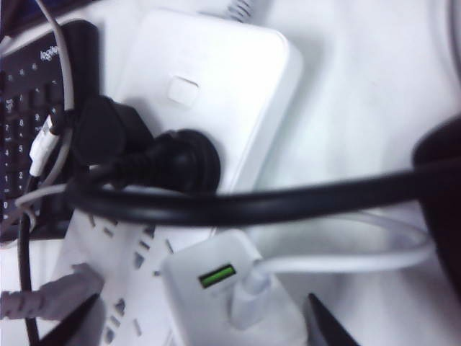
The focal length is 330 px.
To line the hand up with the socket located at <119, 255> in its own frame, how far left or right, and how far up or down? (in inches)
To center the socket located at <119, 255> on the tool axis, the gripper moves 2.0 inches left and 1.6 inches down.
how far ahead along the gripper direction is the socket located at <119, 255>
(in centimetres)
That'd be 5.5 centimetres.
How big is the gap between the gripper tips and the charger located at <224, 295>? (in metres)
Around 0.006 metres, I'd say.
